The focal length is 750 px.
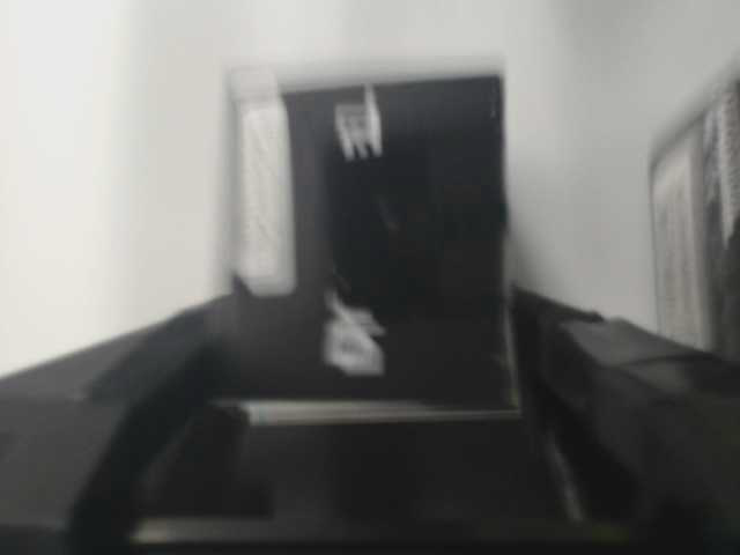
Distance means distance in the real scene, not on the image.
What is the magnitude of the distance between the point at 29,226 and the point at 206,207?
0.044 meters

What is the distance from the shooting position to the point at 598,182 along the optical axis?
17.2cm

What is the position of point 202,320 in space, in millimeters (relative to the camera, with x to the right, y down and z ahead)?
(-27, 5, 125)

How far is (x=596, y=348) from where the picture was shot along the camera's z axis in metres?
0.113

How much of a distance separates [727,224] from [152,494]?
105mm

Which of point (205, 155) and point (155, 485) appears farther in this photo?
point (205, 155)

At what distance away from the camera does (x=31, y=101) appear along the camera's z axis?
184 mm

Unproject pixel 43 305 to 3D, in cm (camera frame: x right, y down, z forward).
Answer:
(-7.7, 0.4, 17.9)

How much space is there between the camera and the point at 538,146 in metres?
0.173

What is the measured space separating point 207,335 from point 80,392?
29mm

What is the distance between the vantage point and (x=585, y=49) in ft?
0.564

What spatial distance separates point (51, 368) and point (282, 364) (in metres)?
0.032

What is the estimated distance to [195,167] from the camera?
179mm

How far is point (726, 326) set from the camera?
5.07 inches

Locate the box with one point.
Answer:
(393, 197)

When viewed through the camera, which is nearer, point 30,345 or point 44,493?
point 44,493

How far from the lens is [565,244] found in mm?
172
